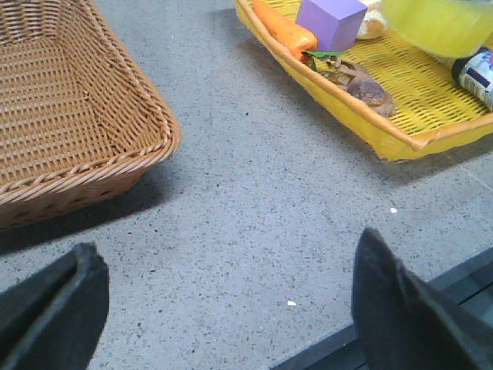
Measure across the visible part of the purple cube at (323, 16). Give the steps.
Real size ≈ 7.8 cm
Edges: (300, 7), (358, 29)
Size in the image = √((358 - 300)² + (29 - 7)²) = 62 px
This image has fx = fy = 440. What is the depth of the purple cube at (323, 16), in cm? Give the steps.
Depth = focal length · real size / size in the image = 440 · 7.8 / 62 = 55.4 cm
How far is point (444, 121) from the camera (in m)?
0.484
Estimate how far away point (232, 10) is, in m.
0.658
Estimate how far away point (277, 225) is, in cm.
36.0
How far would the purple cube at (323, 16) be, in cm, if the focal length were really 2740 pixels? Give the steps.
Depth = focal length · real size / size in the image = 2740 · 7.8 / 62 = 344.7 cm
